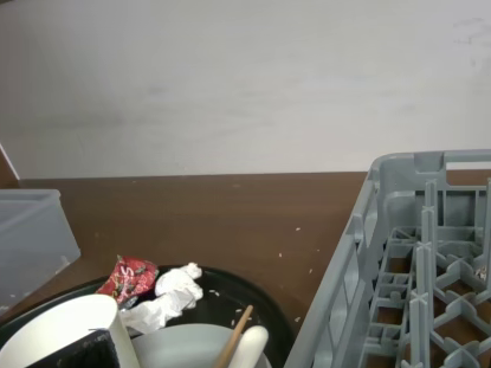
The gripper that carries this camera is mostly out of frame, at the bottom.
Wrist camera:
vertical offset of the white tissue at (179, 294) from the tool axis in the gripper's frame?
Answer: 162 mm down
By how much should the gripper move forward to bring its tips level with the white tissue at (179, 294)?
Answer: approximately 242 mm
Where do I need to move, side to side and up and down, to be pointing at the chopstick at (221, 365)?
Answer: 58 mm left, 153 mm down
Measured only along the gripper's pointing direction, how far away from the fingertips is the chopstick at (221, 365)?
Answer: approximately 143 mm
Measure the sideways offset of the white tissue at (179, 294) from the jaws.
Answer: 120 mm left
